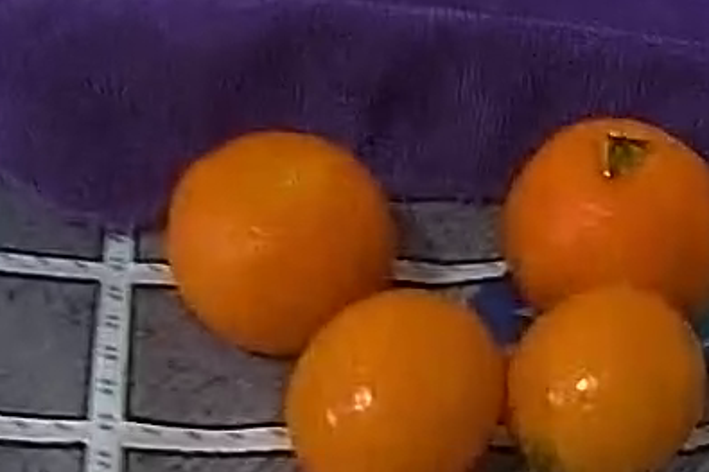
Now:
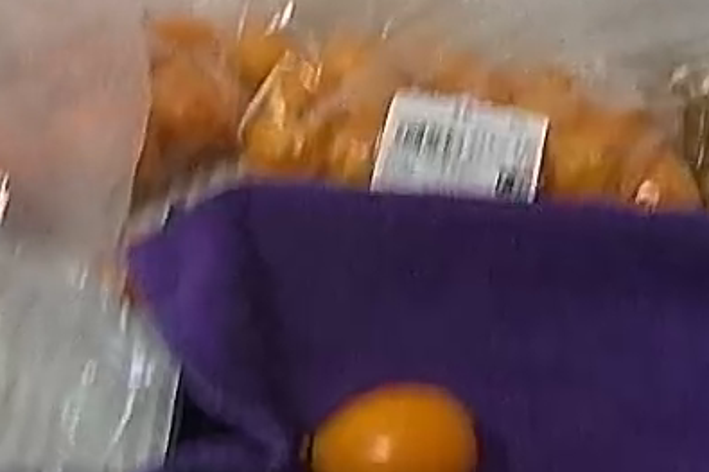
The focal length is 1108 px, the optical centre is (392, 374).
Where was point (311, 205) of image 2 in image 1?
out of view
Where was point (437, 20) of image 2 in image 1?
out of view
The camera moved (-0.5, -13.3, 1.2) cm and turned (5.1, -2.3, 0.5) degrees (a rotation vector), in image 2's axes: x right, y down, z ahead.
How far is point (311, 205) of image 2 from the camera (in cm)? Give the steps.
Same point in image 1: out of view, so can't triangulate
Depth: about 33.4 cm
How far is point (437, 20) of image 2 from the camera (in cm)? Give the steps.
Same point in image 1: out of view, so can't triangulate
Depth: about 39.5 cm
